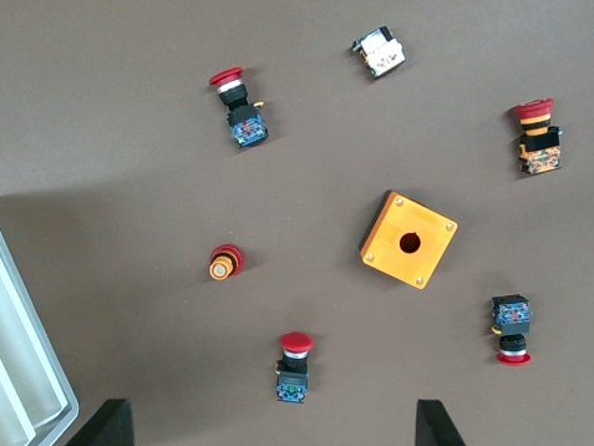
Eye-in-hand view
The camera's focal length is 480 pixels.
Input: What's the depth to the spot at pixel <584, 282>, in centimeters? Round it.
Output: Approximately 55 centimeters.
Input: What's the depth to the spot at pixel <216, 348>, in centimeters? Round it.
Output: Approximately 58 centimeters.
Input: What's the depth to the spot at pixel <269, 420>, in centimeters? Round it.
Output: Approximately 60 centimeters.
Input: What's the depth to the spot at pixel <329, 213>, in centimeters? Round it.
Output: Approximately 55 centimeters.
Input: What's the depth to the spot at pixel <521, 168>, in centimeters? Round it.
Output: Approximately 53 centimeters.
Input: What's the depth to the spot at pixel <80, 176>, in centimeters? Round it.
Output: Approximately 56 centimeters.
